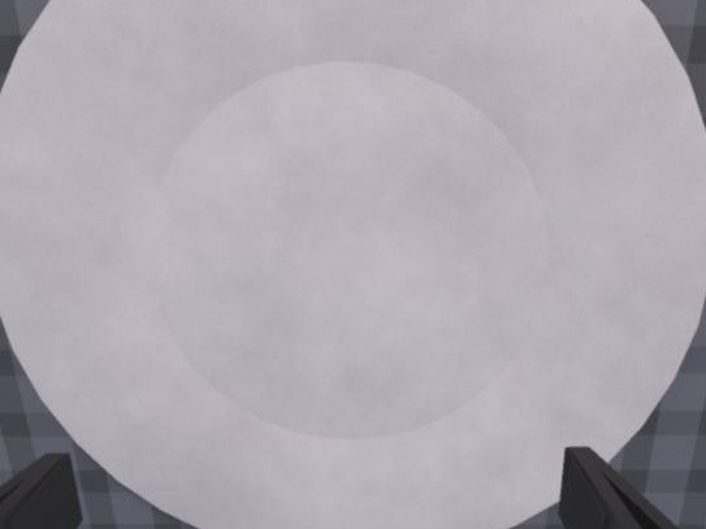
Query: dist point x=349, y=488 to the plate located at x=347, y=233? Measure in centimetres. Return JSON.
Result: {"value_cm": 11.3}
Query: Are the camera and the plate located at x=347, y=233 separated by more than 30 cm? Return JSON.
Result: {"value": false}
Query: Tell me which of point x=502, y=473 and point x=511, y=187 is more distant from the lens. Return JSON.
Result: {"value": "point x=502, y=473"}
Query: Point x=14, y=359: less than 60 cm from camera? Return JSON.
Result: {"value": true}
